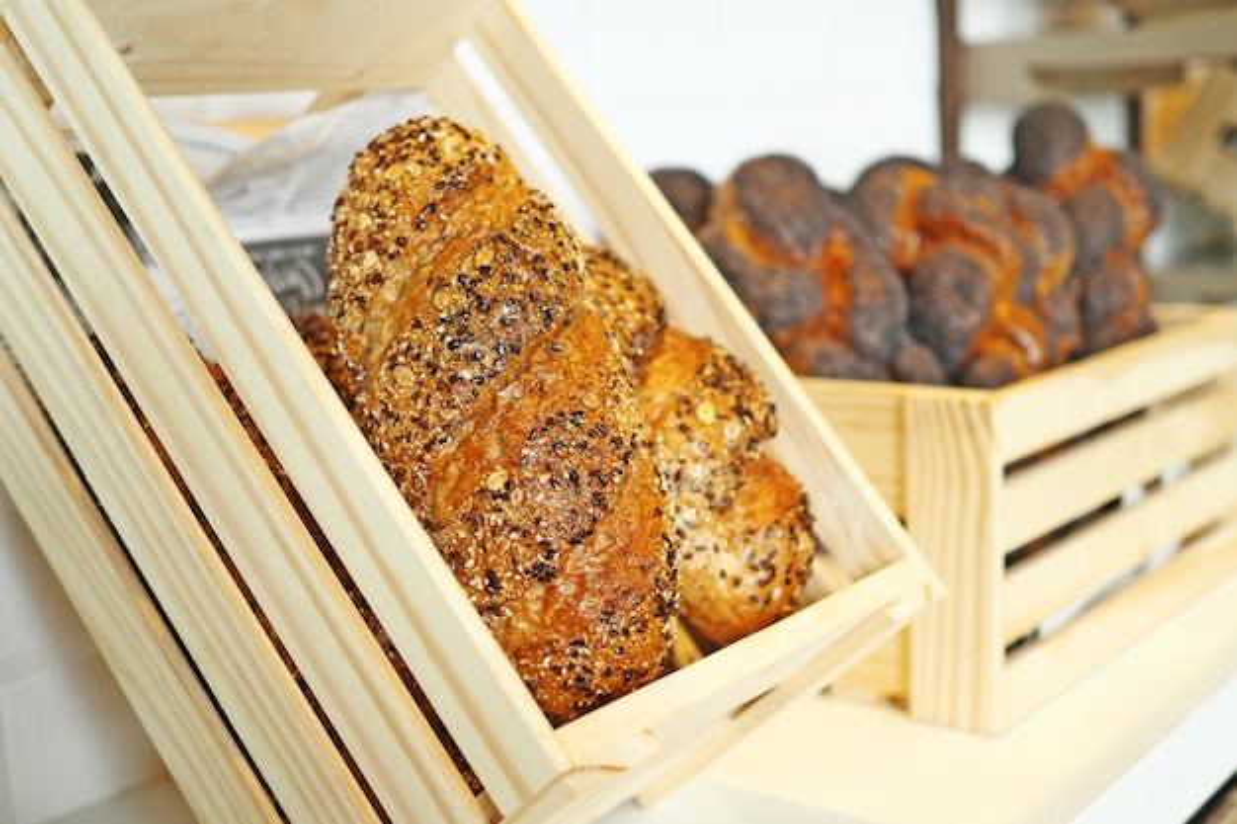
camera to the wooden crate slat seen at 953,556 distance pls
Use mm.
roughly 1133mm

I want to know how far the wooden crate slat seen at 953,556 is from the golden brown bun seen at 506,408. Use mm.
roughly 354mm

Depth-wise, point 819,352 or point 346,2: which comes first?
point 346,2

Where along the depth axis is the golden brown bun seen at 506,408, counting from the camera? Use mm.
roughly 865mm

What's the depth of point 36,153 in this frame? Use mm.
roughly 865mm

Distance of point 494,473 from the lens? Use mm.
roughly 855mm

